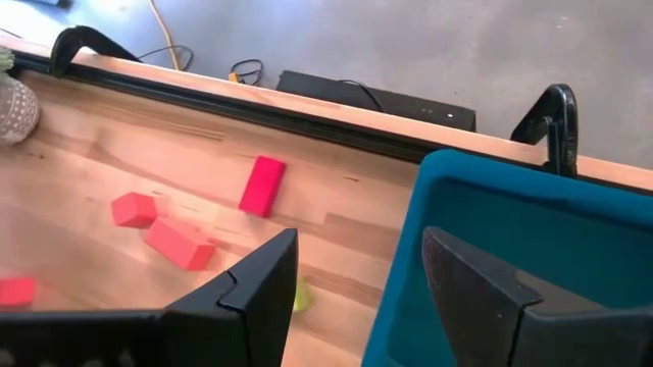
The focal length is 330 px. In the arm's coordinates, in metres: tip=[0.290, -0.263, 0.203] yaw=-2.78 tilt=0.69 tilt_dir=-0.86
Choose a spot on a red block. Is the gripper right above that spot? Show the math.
Red block: at (259, 195)
Going straight down, the gripper lands at: (402, 264)
Offset right in the image ≈ -0.140 m
Offset up in the image ≈ 0.070 m
Image right, in the arm's axes = (cos(yaw), sin(yaw)) = (cos(-2.78), sin(-2.78)) = (-0.935, -0.354)
Image up, in the arm's axes = (-sin(yaw), cos(yaw)) = (0.354, -0.935)
Move = offset right × image right + offset up × image up = -0.140 × (-0.935, -0.354) + 0.070 × (0.354, -0.935) = (0.156, -0.016) m
Target = tip + move = (0.290, -0.263) + (0.156, -0.016) = (0.446, -0.279) m
Length of the move = √(0.156² + (-0.016)²) = 0.157 m
Lined up (within 0.02 m)? 0.157 ≥ 0.02, so no
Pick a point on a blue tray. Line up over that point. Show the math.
Blue tray: at (565, 227)
Going straight down, the gripper lands at: (402, 264)
Offset right in the image ≈ 0.135 m
Offset up in the image ≈ 0.030 m
Image right, in the arm's axes = (cos(yaw), sin(yaw)) = (cos(-2.78), sin(-2.78)) = (-0.935, -0.354)
Image up, in the arm's axes = (-sin(yaw), cos(yaw)) = (0.354, -0.935)
Move = offset right × image right + offset up × image up = 0.135 × (-0.935, -0.354) + 0.030 × (0.354, -0.935) = (-0.116, -0.076) m
Target = tip + move = (0.290, -0.263) + (-0.116, -0.076) = (0.174, -0.339) m
Length of the move = √((-0.116)² + (-0.076)²) = 0.139 m
Lined up already (within 0.02 m)? 0.139 ≥ 0.02, so no
